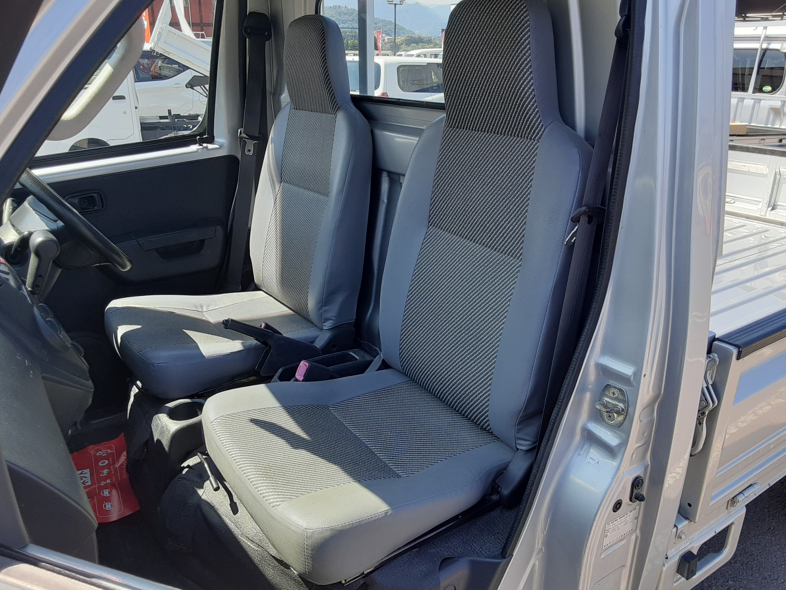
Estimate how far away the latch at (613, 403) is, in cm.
95.0
